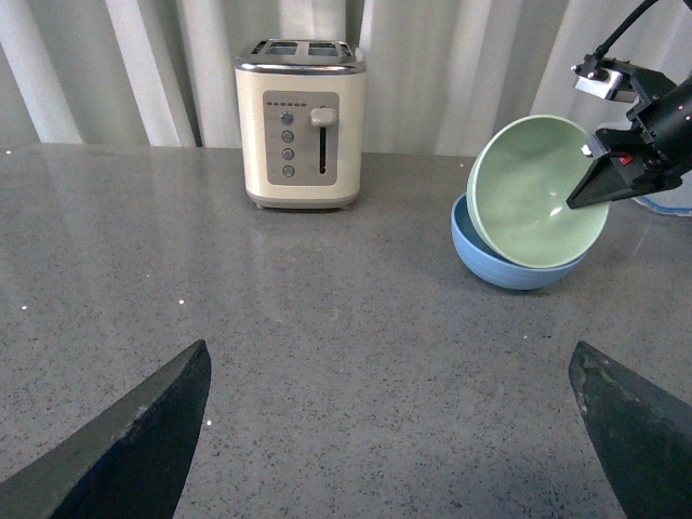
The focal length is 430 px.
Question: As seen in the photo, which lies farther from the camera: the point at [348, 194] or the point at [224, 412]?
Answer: point at [348, 194]

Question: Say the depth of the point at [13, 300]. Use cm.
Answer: 39.8

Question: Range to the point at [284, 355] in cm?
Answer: 35.0

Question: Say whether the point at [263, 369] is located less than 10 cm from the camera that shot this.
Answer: no

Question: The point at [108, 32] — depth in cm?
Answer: 69.5

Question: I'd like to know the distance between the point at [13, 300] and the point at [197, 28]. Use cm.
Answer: 48.8

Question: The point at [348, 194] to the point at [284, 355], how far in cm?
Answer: 26.6

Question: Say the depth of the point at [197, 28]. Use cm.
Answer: 66.5

